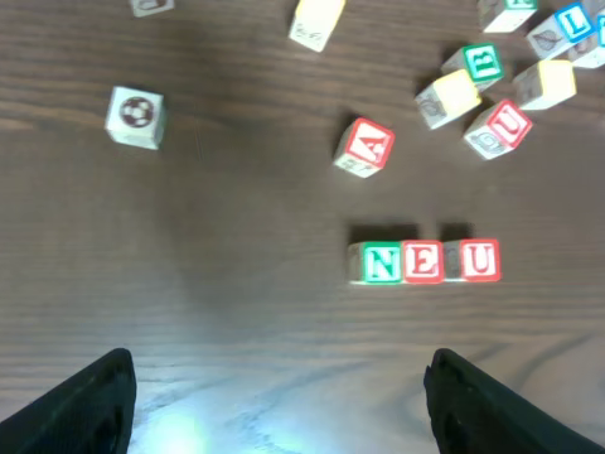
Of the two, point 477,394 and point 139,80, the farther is point 139,80.
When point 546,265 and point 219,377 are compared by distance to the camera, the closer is point 219,377.
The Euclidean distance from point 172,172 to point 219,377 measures 149mm.
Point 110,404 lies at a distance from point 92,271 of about 210mm.
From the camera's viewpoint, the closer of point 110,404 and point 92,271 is point 110,404.
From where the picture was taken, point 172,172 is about 289mm away.
